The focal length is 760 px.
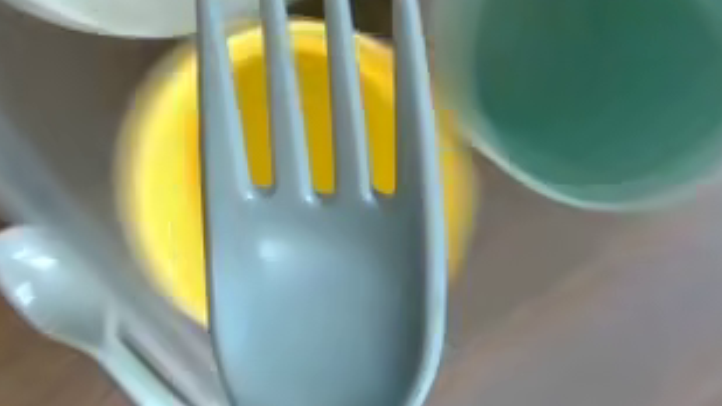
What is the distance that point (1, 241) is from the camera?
0.883ft

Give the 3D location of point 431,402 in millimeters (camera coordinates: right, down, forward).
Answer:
(28, 81, 306)

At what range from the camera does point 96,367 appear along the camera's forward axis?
11.39 inches

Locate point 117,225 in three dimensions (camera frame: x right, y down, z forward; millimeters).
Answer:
(-89, 8, 275)

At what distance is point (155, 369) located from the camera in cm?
29.2

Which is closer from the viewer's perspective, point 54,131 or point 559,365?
point 54,131

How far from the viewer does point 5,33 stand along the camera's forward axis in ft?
0.831

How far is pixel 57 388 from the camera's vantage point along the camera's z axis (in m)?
0.291

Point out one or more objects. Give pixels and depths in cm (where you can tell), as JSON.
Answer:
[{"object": "yellow cup", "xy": [169, 183], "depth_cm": 17.4}, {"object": "pale grey fork", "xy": [323, 288]}]

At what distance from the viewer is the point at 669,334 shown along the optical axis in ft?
1.002

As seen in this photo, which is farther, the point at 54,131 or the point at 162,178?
the point at 54,131

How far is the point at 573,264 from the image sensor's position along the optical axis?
0.294 m

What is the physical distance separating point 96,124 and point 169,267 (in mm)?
108

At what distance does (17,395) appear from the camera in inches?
11.43

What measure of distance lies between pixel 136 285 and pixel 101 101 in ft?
0.229

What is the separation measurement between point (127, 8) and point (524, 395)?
212 millimetres

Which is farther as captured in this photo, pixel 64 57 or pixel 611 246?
pixel 611 246

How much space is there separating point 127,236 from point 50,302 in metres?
0.039
